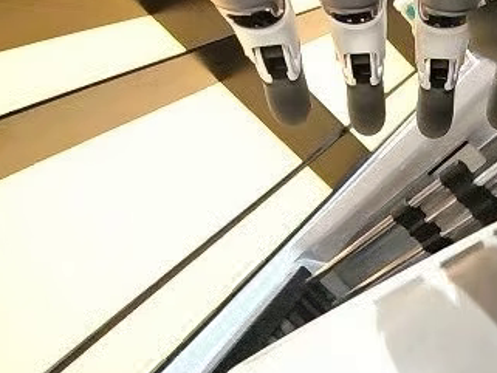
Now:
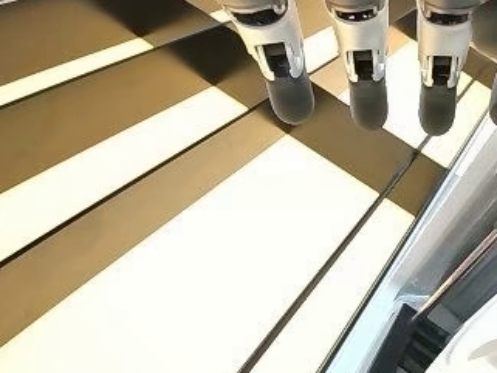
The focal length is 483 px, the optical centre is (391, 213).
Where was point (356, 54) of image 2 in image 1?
on the gripper
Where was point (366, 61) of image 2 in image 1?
on the gripper
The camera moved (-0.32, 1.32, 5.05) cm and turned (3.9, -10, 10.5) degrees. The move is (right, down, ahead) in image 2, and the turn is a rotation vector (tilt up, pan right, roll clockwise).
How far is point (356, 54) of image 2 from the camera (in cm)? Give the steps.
Same point in image 1: it moves with the camera, so can't triangulate
Depth by eye: about 17.0 cm
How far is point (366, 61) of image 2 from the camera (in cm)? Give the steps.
Same point in image 1: it moves with the camera, so can't triangulate
Depth by eye: about 17.2 cm
